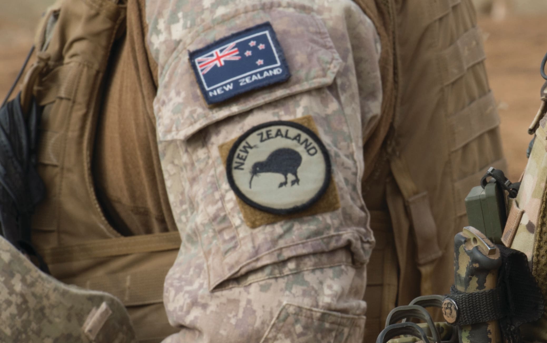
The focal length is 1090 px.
The length of the new zealand flag patch located at [239, 64] is about seven centimetres.
Along the camera's viewing axis, the kiwi bird patch located at [278, 168] is eighty-six centimetres out.
Seen from the camera, the new zealand flag patch located at [239, 64] lies at a depth of eighty-eight centimetres.
To fit around the kiwi bird patch located at [278, 168], the fingers should spread eight centimetres.
